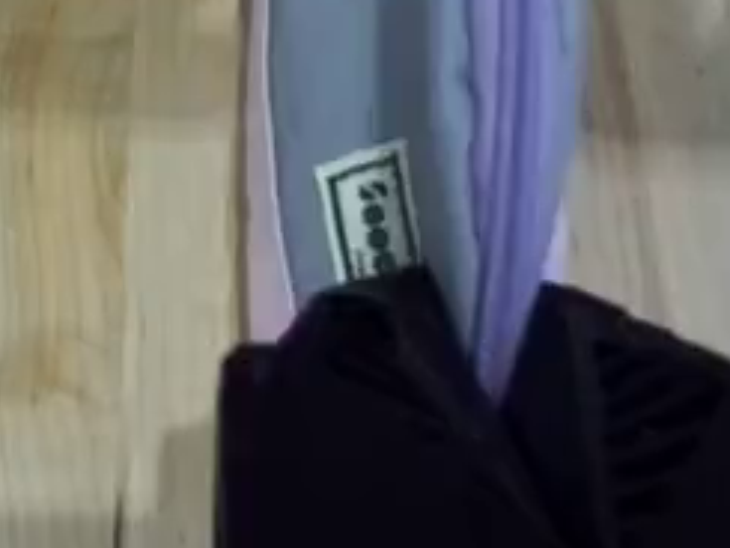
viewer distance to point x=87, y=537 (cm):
24
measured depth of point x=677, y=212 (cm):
30
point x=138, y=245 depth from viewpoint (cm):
27
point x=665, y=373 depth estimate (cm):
15
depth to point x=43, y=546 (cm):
24
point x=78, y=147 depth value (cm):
28
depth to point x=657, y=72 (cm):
31
